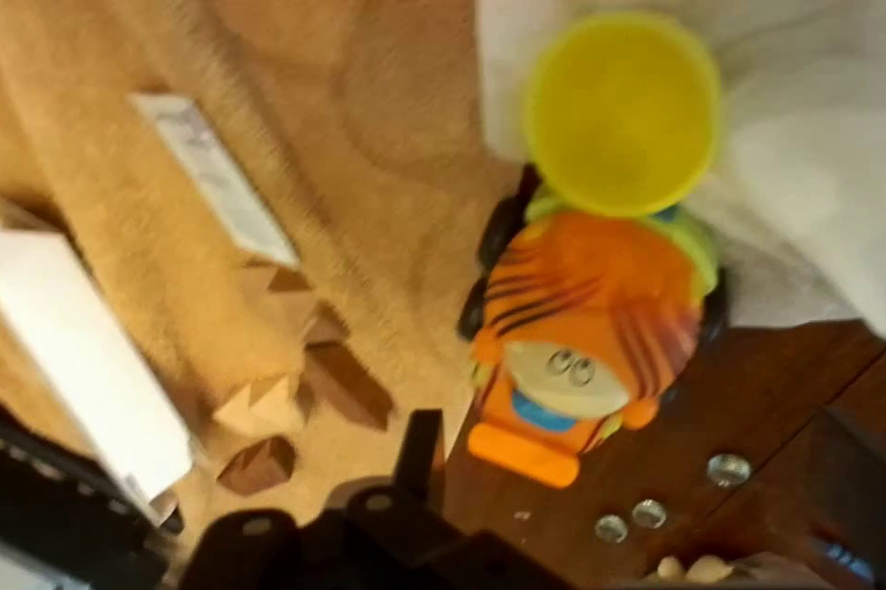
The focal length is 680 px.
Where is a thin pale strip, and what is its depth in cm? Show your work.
Pixel: (218, 178)
Opposite edges: (157, 94), (279, 265)
Size in pixels = √((279 - 157)² + (265 - 94)²) = 210 px
Physical size ≈ 9.5 cm
Distance = focal length × physical size / size in pixels = 680 × 9.5 / 210 = 30.8 cm
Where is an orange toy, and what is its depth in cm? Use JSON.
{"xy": [591, 316], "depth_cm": 23.8}
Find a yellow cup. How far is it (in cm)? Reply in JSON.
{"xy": [623, 112], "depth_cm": 21.8}
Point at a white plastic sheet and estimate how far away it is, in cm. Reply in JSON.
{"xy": [833, 186], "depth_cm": 20.5}
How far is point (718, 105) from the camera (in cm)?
21.1
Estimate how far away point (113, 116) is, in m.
0.309
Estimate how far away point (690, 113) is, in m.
0.212
